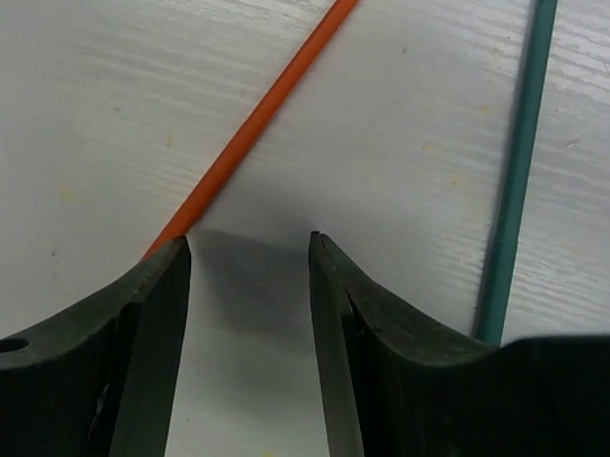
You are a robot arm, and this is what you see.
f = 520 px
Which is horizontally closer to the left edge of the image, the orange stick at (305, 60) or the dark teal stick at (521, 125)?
The orange stick
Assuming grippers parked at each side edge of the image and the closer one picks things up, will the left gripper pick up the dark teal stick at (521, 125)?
No
